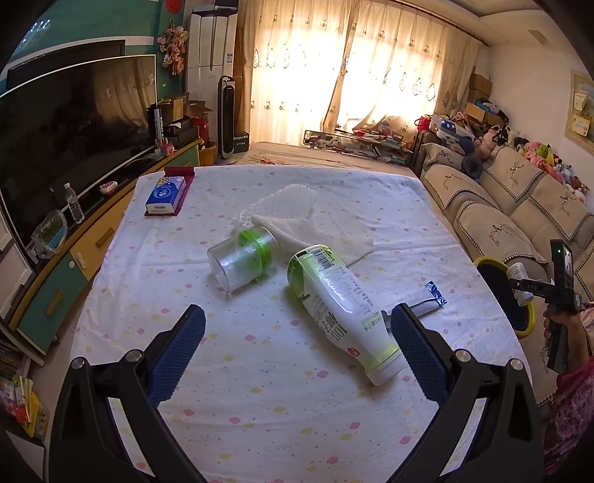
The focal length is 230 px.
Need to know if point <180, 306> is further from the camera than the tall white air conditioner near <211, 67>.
no
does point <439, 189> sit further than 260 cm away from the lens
no
